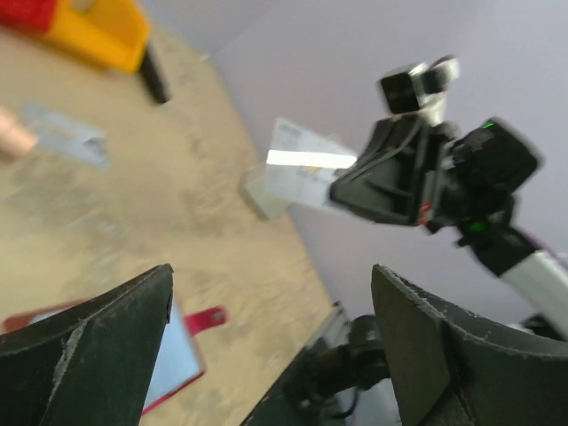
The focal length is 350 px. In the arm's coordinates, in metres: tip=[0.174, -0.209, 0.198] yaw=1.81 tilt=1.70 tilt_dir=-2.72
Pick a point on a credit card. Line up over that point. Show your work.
Credit card: at (298, 161)
Where the gripper would land: (17, 406)
Gap right in the image ≈ 0.016 m
Gap up in the image ≈ 0.123 m
Image right, in the arm's axes = (cos(yaw), sin(yaw)) = (cos(1.81), sin(1.81)) = (-0.237, 0.972)
Image up, in the arm's axes = (-sin(yaw), cos(yaw)) = (-0.972, -0.237)
Move = gap right × image right + gap up × image up = 0.016 × (-0.237, 0.972) + 0.123 × (-0.972, -0.237) = (-0.123, -0.014) m
Goal = tip + move = (0.174, -0.209) + (-0.123, -0.014) = (0.051, -0.223) m
Length of the move = √((-0.123)² + (-0.014)²) = 0.124 m
Already lined up (within 0.02 m)? 0.124 ≥ 0.02, so no
